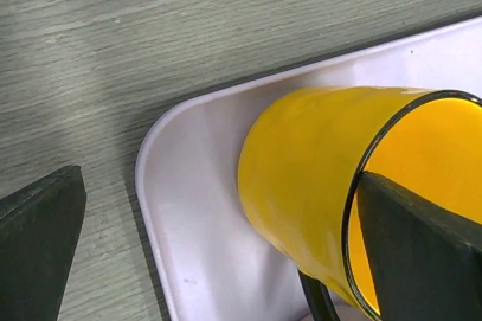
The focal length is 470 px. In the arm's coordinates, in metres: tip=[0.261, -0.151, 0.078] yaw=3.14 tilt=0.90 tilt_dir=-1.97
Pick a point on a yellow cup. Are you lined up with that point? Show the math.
Yellow cup: at (441, 143)
Going straight down, the gripper lands at: (160, 154)
Gap right in the picture ≈ 0.106 m
Gap up in the picture ≈ 0.006 m
Picture right, in the arm's axes = (cos(yaw), sin(yaw)) = (cos(3.14), sin(3.14)) = (-1.000, 0.002)
Picture up, in the arm's axes = (-sin(yaw), cos(yaw)) = (-0.002, -1.000)
Move = gap right × picture right + gap up × picture up = 0.106 × (-1.000, 0.002) + 0.006 × (-0.002, -1.000) = (-0.106, -0.006) m
Target = tip + move = (0.261, -0.151) + (-0.106, -0.006) = (0.155, -0.157) m
Distance to move = √((-0.106)² + (-0.006)²) = 0.106 m
Lined up (within 0.02 m)? 0.106 ≥ 0.02, so no
